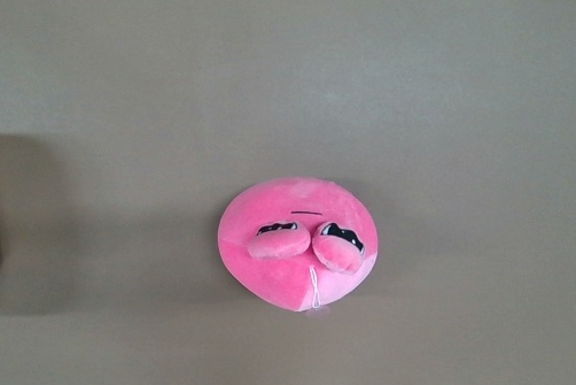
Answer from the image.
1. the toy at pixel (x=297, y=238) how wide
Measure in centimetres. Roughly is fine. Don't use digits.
Sixteen centimetres
